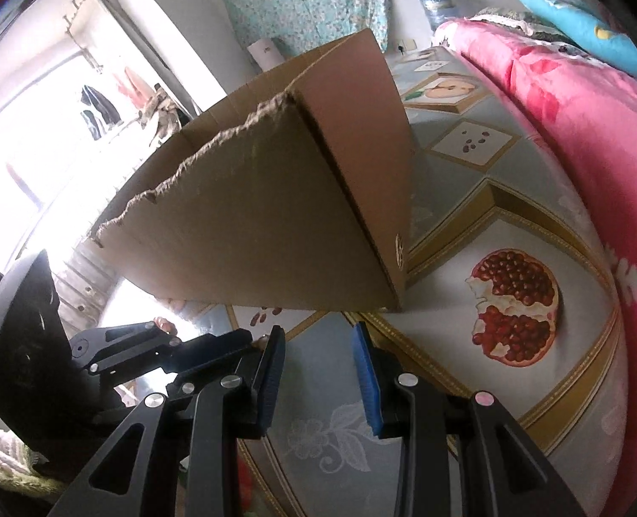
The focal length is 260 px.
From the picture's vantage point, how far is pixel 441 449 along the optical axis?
0.151 ft

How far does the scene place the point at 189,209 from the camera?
94mm

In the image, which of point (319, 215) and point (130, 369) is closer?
point (319, 215)

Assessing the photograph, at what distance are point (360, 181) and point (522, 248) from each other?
10.0cm

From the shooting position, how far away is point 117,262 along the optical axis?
189mm

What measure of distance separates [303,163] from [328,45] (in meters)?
0.215

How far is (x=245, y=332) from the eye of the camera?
151 mm

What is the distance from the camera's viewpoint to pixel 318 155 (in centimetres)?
6.3

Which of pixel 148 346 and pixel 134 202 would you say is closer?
pixel 134 202

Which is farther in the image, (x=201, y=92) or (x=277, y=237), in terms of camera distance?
(x=201, y=92)

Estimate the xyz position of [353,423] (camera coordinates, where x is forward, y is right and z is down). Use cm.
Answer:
(10.2, 1.6, 7.5)

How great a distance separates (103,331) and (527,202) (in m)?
0.291

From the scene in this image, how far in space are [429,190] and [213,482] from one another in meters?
0.190

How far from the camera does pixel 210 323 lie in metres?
0.189

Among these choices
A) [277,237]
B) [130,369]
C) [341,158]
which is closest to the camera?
[341,158]

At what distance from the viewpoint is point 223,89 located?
1.440 metres

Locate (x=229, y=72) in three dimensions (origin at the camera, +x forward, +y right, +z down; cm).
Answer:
(145.7, -63.6, -135.1)

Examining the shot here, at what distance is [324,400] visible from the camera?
0.115 meters

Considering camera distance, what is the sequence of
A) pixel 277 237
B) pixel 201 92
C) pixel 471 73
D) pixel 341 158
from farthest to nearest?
pixel 201 92, pixel 471 73, pixel 277 237, pixel 341 158

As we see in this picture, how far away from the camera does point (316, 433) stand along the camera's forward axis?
105mm

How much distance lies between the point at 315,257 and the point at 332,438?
84mm

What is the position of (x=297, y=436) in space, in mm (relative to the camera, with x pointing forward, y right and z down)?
(108, -10, 89)

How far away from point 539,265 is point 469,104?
0.202m
